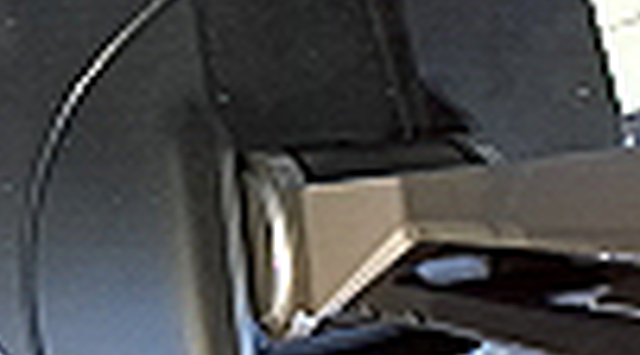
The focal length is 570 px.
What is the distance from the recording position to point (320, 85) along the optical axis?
50.7 centimetres

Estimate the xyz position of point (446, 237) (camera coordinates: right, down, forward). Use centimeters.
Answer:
(5.3, 2.6, 25.1)

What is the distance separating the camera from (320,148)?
39.1 centimetres

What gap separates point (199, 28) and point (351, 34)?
0.144 metres

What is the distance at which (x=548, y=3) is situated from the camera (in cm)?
60.3

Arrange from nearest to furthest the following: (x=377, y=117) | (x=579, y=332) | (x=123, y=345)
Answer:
(x=579, y=332) < (x=123, y=345) < (x=377, y=117)

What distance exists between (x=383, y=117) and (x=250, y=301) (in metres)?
0.220

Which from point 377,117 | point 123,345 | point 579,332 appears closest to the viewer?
point 579,332

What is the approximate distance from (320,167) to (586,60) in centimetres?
37.5

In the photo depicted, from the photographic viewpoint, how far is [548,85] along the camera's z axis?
582 millimetres

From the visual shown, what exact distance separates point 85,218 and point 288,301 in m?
0.152

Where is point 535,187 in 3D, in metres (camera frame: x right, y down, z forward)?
(0.075, 0.004, 0.213)

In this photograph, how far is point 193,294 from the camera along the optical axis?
39.3cm

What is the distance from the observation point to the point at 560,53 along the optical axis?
0.598 m

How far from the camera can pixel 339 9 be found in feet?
1.775

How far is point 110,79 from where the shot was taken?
0.403 m

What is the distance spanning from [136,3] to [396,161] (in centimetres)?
22.9

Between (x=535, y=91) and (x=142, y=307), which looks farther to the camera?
(x=535, y=91)

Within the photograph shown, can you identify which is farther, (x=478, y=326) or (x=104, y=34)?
(x=104, y=34)

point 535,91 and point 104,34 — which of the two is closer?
point 104,34

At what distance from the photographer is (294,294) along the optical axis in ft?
1.137

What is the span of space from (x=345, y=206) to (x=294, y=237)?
0.053 metres

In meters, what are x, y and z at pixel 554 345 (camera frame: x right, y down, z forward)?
(0.096, 0.070, 0.250)
